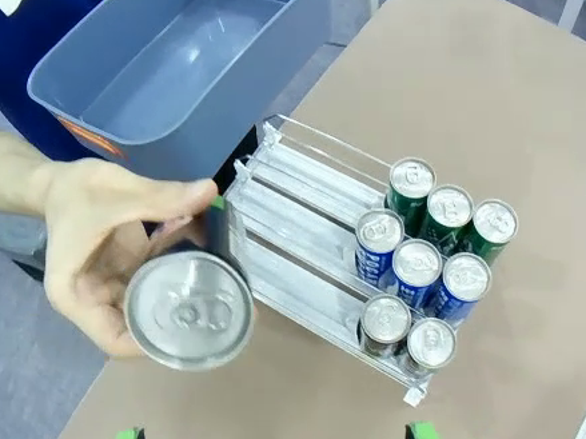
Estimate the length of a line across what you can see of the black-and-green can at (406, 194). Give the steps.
Real size ≈ 4.3 cm
Opposite edges: (389, 189), (426, 201)
Size in the image = √((426 − 389)² + (201 − 189)²) = 39 px
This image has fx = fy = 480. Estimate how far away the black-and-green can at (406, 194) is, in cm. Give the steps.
Distance = focal length × real size / size in the image = 480 × 4.3 / 39 = 52.9 cm
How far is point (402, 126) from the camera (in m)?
0.693
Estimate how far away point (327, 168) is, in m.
0.682
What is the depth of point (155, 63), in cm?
49.1
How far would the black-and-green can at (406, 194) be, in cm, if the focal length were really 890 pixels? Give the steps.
Distance = focal length × real size / size in the image = 890 × 4.3 / 39 = 98.1 cm
